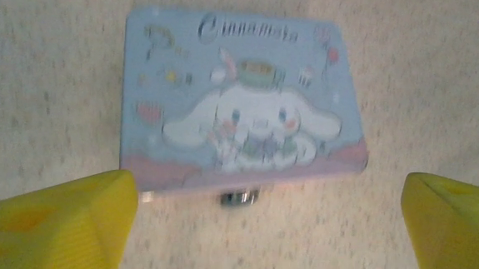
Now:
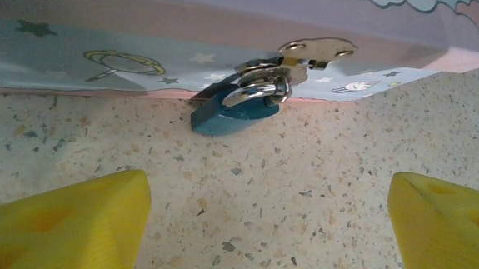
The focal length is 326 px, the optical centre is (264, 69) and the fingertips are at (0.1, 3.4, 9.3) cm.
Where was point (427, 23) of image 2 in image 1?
[306, 172]
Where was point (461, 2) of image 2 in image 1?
[334, 150]
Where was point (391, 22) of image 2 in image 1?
[285, 177]
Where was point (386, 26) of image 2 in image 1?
[283, 178]
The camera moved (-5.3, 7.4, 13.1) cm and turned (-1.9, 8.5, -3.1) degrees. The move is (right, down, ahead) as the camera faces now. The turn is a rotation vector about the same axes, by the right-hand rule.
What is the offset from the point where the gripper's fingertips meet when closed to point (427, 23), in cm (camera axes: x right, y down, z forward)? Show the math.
Same point in image 1: (306, 172)
Lens distortion: small
Corrected for the turn = (306, 172) rotated by (1.9, -8.5, 3.1) degrees = (252, 160)
Shift in x = 252 - 427 = -175 px
Pixels from centre = 252 - 264 = -12 px
Depth = (focal length * move right - pixels from centre * move ahead) / shift = (326 * (-5.3) - (-12) * 13.1) / (-175) = (-1727.8 - (-157.2)) / (-175) = -1570.6 / (-175) = 9.0 cm
Right of the camera = (x - centre x) * depth / focal length = (427 - 264) * 9.0 / 326 = 4.5 cm
Down from the camera = (y - centre y) * depth / focal length = (23 - 69) * 9.0 / 326 = -1.3 cm
From the fingertips = (right, down, depth) - fingertips = (4.5, -1.3, 9.0) - (0.1, 3.4, 9.3) = (4.4, -4.7, -0.3) cm
Between the fingers? no
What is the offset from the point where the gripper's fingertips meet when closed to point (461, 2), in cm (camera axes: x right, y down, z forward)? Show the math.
Same point in image 1: (334, 150)
Lens distortion: small
Corrected for the turn = (334, 150) rotated by (1.9, -8.5, 3.1) degrees = (280, 139)
Shift in x = 280 - 461 = -181 px
Pixels from centre = 280 - 264 = 16 px
Depth = (focal length * move right - pixels from centre * move ahead) / shift = (326 * (-5.3) - 16 * 13.1) / (-181) = (-1727.8 - 209.6) / (-181) = -1937.4 / (-181) = 10.7 cm
Right of the camera = (x - centre x) * depth / focal length = (461 - 264) * 10.7 / 326 = 6.5 cm
Down from the camera = (y - centre y) * depth / focal length = (2 - 69) * 10.7 / 326 = -2.2 cm
From the fingertips = (right, down, depth) - fingertips = (6.5, -2.2, 10.7) - (0.1, 3.4, 9.3) = (6.4, -5.6, 1.4) cm
Between the fingers? no
